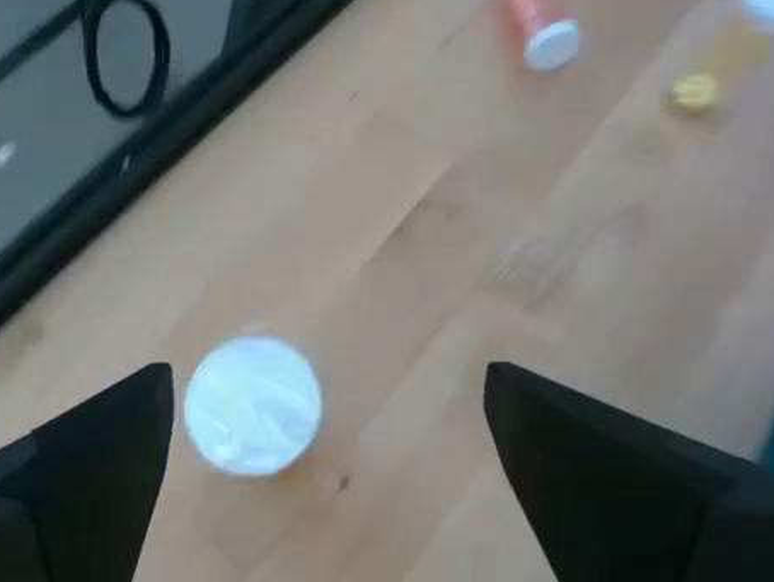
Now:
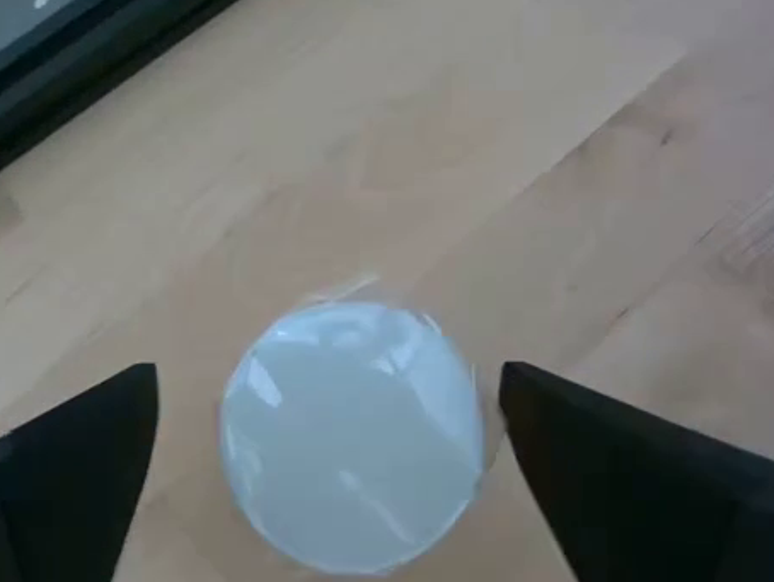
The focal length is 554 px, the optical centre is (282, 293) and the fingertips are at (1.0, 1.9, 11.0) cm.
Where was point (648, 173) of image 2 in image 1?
[444, 239]
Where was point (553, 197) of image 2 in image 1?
[384, 264]
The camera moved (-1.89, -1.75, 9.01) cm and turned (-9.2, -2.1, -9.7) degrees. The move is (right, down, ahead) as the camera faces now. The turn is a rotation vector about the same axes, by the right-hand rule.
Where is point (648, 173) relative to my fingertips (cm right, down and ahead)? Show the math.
Same point in image 1: (444, 239)
Lens distortion: small
With the camera's turn undone = (444, 239) rotated by (9.2, 2.1, 9.7) degrees = (485, 178)
Disparity in x = 485 - 648 = -163 px
Pixels from centre = 485 - 282 = 203 px
Depth = (focal length · move right - pixels from centre · move ahead) / disparity = (554 · (-1.89) - 203 · 9.01) / (-163) = (-1047.06 - 1829.03) / (-163) = -2876.09 / (-163) = 17.6 cm
Right of the camera ≈ 11.8 cm
Down from the camera ≈ -3.9 cm
From the fingertips = (right, down, depth) - fingertips = (11.8, -3.9, 17.6) - (1.0, 1.9, 11.0) = (10.8, -5.8, 6.6) cm
Between the fingers? no
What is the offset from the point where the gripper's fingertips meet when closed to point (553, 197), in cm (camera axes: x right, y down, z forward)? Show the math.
Same point in image 1: (384, 264)
Lens distortion: small
With the camera's turn undone = (384, 264) rotated by (9.2, 2.1, 9.7) degrees = (418, 193)
Disparity in x = 418 - 553 = -135 px
Pixels from centre = 418 - 282 = 136 px
Depth = (focal length · move right - pixels from centre · move ahead) / disparity = (554 · (-1.89) - 136 · 9.01) / (-135) = (-1047.06 - 1225.36) / (-135) = -2272.42 / (-135) = 16.8 cm
Right of the camera = (x - centre x) · depth / focal length = (553 - 282) · 16.8 / 554 = 8.2 cm
Down from the camera = (y - centre y) · depth / focal length = (197 - 293) · 16.8 / 554 = -2.9 cm
From the fingertips = (right, down, depth) - fingertips = (8.2, -2.9, 16.8) - (1.0, 1.9, 11.0) = (7.2, -4.8, 5.8) cm
Between the fingers? no
